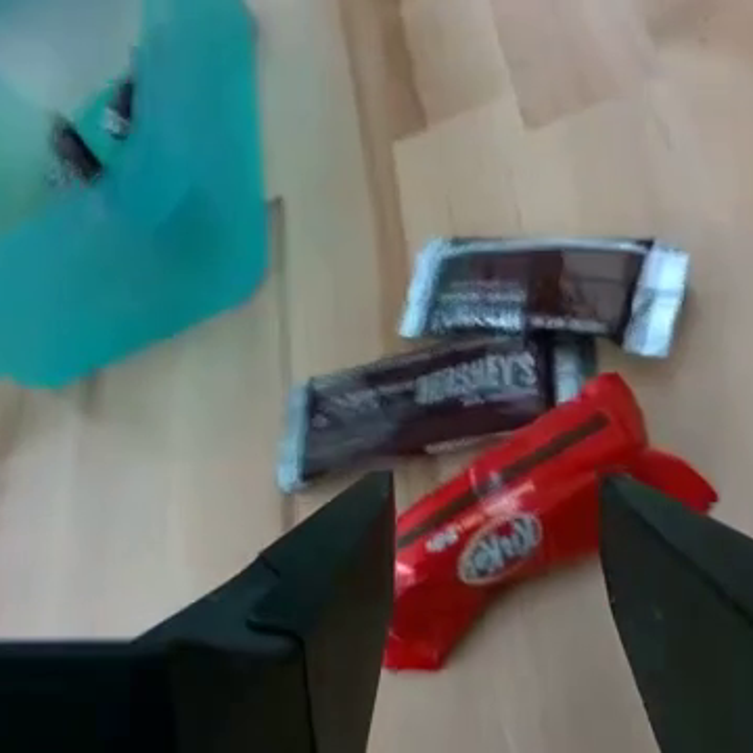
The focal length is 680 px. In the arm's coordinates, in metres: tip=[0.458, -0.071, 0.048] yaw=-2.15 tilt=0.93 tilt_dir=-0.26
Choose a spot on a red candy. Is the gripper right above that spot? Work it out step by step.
Red candy: pixel (503, 523)
Where the gripper would land: (554, 554)
Error right in the picture ≈ -0.008 m
Error up in the picture ≈ 0.005 m
Picture right, in the arm's axes = (cos(yaw), sin(yaw)) = (cos(-2.15), sin(-2.15)) = (-0.547, -0.837)
Picture up, in the arm's axes = (-sin(yaw), cos(yaw)) = (0.837, -0.547)
Move = error right · picture right + error up · picture up = -0.008 · (-0.547, -0.837) + 0.005 · (0.837, -0.547) = (0.009, 0.004) m
Goal = tip + move = (0.458, -0.071) + (0.009, 0.004) = (0.467, -0.067) m
Distance to move = √(0.009² + 0.004²) = 0.010 m
Lined up (within 0.02 m)? 0.010 < 0.02, so yes
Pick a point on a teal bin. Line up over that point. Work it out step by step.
Teal bin: pixel (19, 275)
Where the gripper would land: (554, 554)
Error right in the picture ≈ -0.133 m
Error up in the picture ≈ 0.083 m
Picture right, in the arm's axes = (cos(yaw), sin(yaw)) = (cos(-2.15), sin(-2.15)) = (-0.547, -0.837)
Picture up, in the arm's axes = (-sin(yaw), cos(yaw)) = (0.837, -0.547)
Move = error right · picture right + error up · picture up = -0.133 · (-0.547, -0.837) + 0.083 · (0.837, -0.547) = (0.142, 0.066) m
Goal = tip + move = (0.458, -0.071) + (0.142, 0.066) = (0.600, -0.005) m
Distance to move = √(0.142² + 0.066²) = 0.157 m
Lined up before the move (within 0.02 m)? 0.157 ≥ 0.02, so no
